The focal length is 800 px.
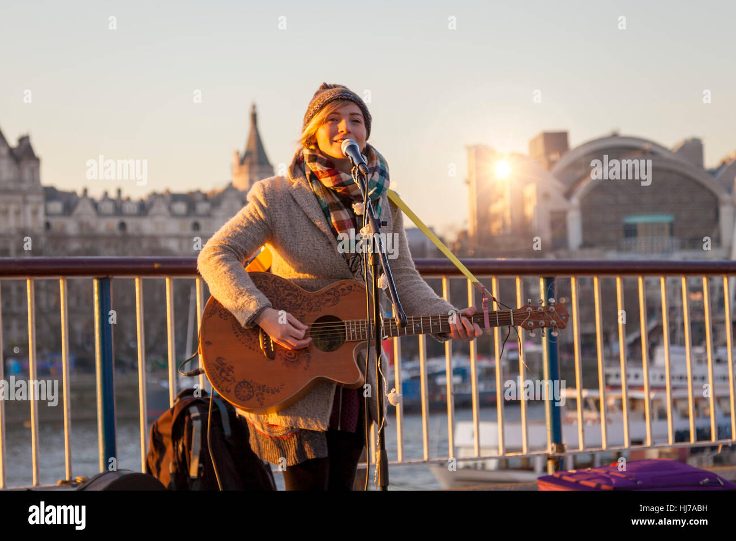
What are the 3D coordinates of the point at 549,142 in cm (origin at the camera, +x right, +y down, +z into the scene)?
(1581, -1117, 6950)

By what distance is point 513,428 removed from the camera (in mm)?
24734

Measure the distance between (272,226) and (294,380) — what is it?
1.64ft

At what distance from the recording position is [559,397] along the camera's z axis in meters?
3.94

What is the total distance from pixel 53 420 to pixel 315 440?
31.3 m

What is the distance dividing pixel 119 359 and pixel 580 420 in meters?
38.8

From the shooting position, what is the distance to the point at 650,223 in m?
60.4

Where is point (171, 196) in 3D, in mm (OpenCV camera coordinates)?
(-18446, -6980, 74812)

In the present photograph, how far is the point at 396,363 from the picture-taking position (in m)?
3.65

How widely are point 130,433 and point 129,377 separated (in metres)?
13.8

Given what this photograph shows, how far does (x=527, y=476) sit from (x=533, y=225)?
147ft

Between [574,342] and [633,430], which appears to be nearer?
[574,342]

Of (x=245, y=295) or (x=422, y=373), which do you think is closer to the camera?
(x=245, y=295)

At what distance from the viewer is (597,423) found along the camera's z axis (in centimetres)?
2414

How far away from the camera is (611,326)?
50.6 metres

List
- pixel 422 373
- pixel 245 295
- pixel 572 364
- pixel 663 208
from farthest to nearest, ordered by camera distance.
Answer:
pixel 663 208 > pixel 572 364 > pixel 422 373 > pixel 245 295

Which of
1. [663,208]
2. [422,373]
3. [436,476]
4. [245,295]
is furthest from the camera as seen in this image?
[663,208]

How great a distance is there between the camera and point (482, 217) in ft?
240

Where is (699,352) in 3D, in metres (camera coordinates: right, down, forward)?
(12.39, 3.06, 29.81)

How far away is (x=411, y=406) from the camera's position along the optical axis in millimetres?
34062

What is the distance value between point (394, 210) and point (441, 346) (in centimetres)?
4355

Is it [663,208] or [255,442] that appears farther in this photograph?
[663,208]

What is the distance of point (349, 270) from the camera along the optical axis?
2.66 m
